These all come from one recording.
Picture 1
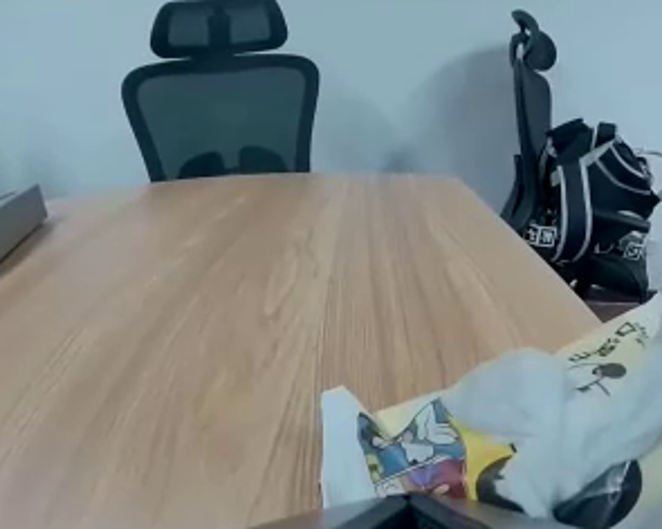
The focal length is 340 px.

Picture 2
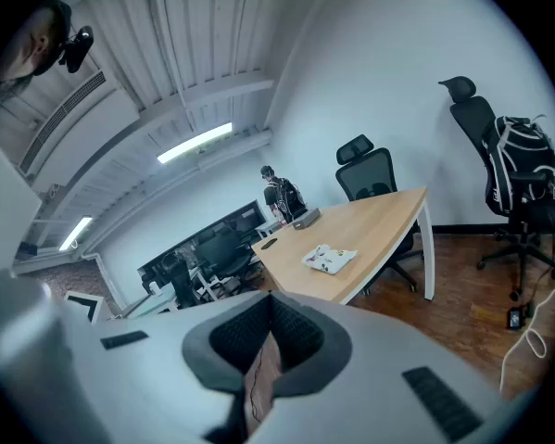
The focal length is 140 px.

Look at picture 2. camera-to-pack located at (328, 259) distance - 40.4 cm
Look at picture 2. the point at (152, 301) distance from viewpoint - 117.7 cm
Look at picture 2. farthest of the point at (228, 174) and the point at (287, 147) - the point at (228, 174)
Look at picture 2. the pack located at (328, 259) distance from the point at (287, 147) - 277.6 cm
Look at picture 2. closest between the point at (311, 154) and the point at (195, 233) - the point at (311, 154)
